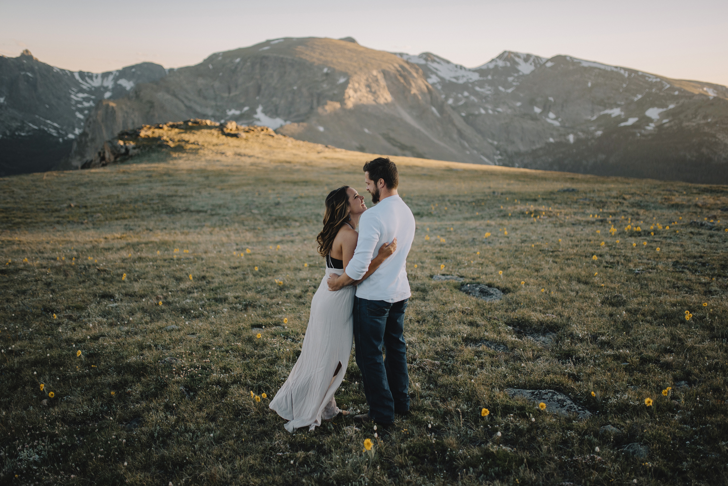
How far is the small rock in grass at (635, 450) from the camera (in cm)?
431.1
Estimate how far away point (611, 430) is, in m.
4.652
